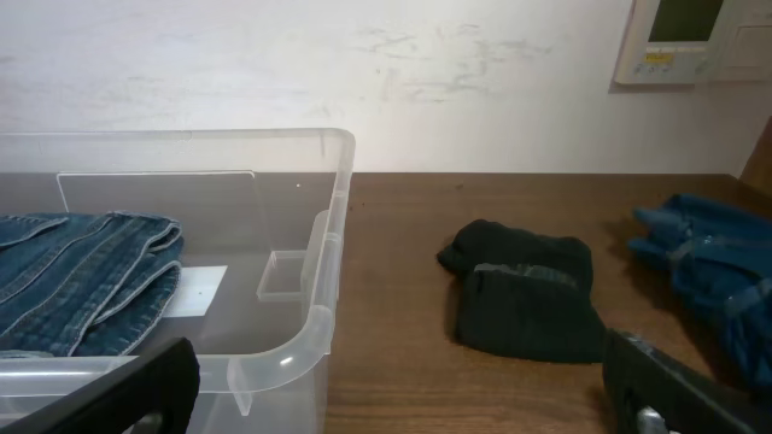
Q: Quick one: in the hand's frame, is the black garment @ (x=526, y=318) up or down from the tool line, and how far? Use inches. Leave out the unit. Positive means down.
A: 5.1
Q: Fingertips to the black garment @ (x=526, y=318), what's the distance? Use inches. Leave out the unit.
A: 9.6
